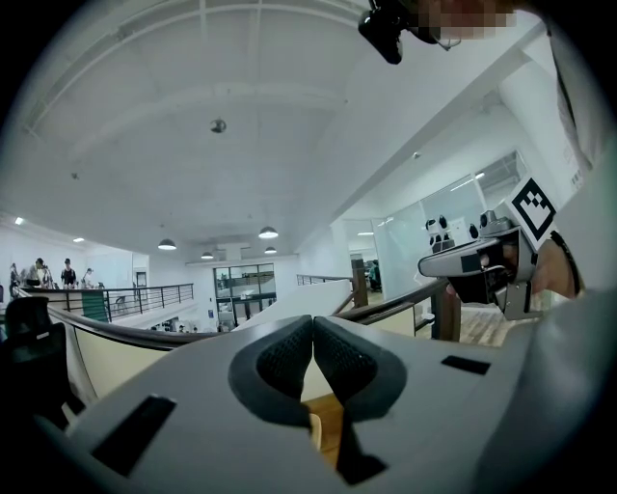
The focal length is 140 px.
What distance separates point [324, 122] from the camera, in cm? About 203.0 cm from the camera.
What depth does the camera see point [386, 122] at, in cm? 112.8 cm.
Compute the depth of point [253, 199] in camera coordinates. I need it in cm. About 386.1 cm.
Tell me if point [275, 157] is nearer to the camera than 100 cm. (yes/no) no
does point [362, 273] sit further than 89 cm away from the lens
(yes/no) yes
